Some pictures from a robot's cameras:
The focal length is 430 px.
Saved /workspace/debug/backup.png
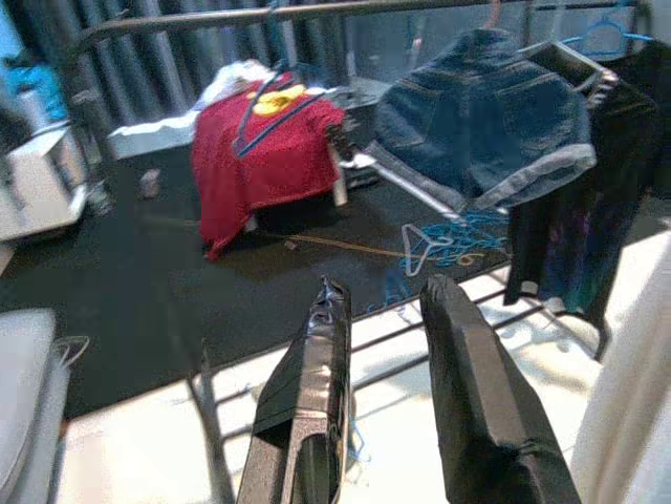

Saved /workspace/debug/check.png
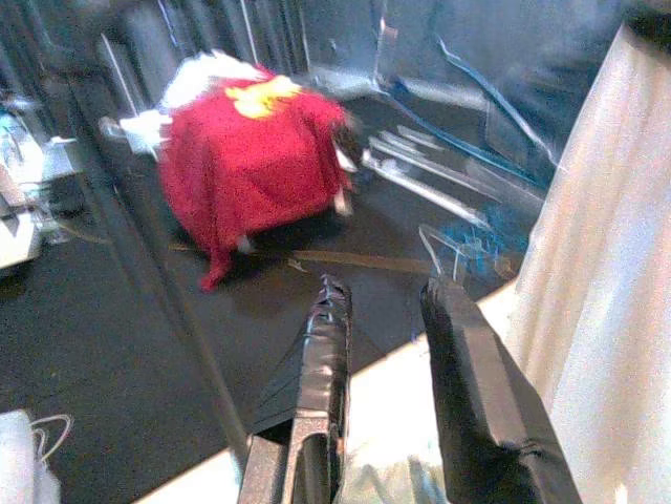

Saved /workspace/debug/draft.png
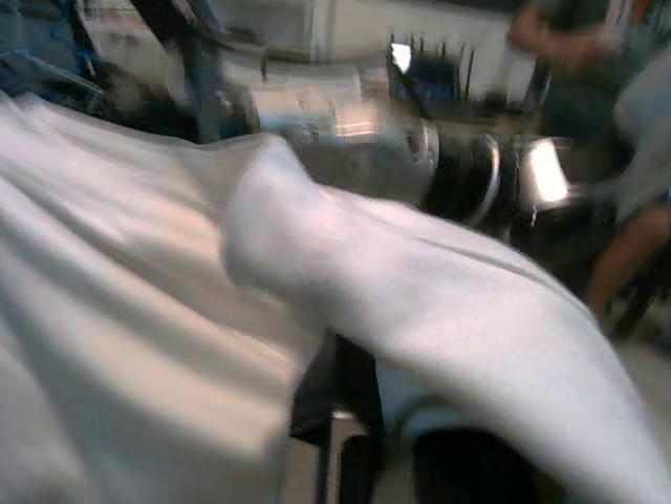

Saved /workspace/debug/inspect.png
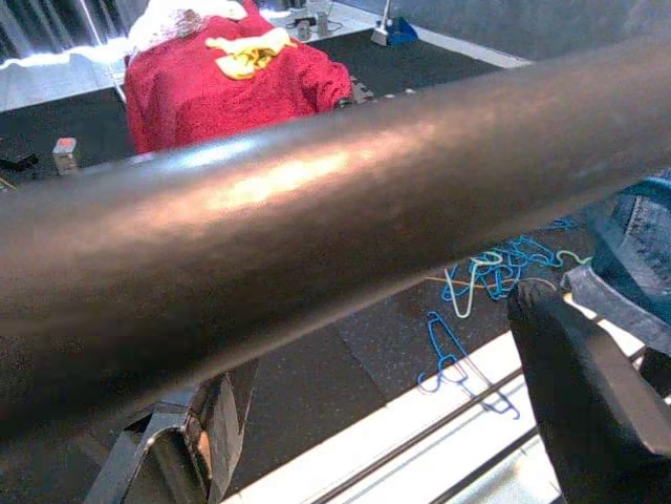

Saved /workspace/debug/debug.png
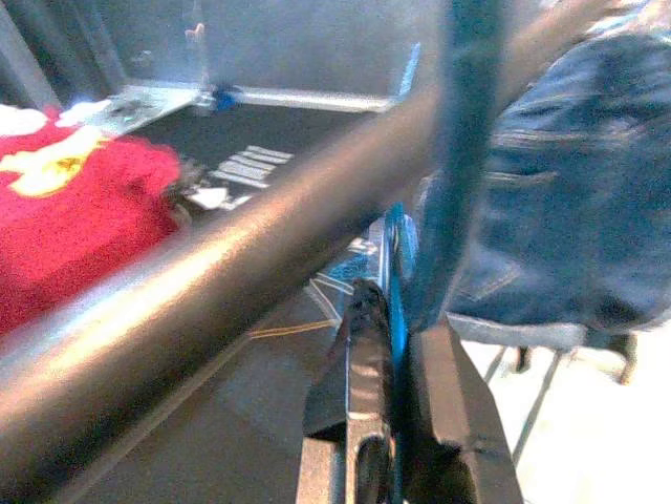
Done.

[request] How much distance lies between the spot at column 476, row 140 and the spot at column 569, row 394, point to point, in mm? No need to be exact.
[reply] 1140
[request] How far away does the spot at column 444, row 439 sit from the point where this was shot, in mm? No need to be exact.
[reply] 61
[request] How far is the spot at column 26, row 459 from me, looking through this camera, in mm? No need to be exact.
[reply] 102
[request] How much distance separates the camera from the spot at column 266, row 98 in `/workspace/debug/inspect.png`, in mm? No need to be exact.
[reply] 1215
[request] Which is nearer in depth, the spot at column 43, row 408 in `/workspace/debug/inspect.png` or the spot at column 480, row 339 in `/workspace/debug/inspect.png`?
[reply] spot at column 43, row 408 in `/workspace/debug/inspect.png`
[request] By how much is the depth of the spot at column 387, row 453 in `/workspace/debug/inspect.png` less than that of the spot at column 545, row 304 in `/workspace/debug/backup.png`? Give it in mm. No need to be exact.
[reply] 259
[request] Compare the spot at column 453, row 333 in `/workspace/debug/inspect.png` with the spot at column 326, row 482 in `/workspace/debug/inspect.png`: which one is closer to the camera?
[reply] spot at column 326, row 482 in `/workspace/debug/inspect.png`
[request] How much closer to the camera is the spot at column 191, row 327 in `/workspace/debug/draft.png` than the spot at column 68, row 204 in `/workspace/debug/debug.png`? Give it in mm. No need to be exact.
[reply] 989
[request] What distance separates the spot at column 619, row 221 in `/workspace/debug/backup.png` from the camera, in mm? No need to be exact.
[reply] 904
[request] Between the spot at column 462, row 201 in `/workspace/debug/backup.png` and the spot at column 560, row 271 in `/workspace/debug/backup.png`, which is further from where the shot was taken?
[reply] spot at column 560, row 271 in `/workspace/debug/backup.png`
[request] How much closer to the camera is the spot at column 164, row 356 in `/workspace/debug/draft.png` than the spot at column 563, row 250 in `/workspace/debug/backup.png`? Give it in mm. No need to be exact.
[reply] 930
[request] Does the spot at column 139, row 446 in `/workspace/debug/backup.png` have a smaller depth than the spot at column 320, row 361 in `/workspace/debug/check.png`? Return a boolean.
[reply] false
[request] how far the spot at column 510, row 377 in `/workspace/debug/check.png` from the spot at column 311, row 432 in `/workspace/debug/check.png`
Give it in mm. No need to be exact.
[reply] 33
